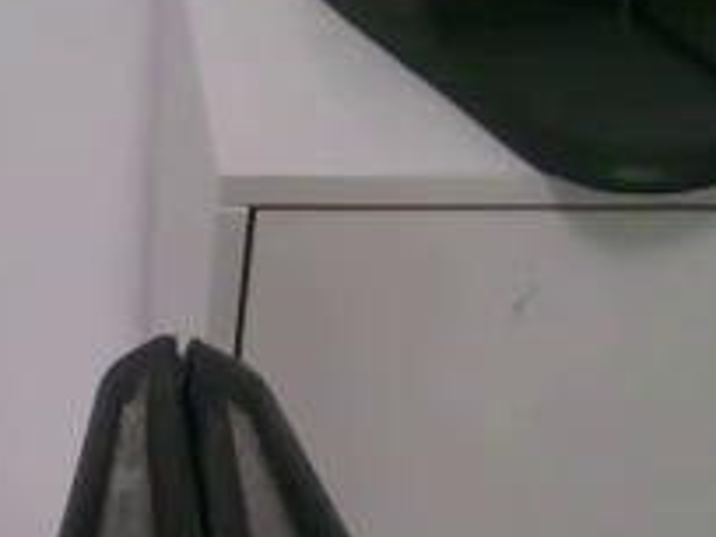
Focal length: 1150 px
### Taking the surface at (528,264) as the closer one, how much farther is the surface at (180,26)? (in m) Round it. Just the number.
0.07

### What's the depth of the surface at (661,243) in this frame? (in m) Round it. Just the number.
0.33

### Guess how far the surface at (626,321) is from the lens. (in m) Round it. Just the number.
0.34

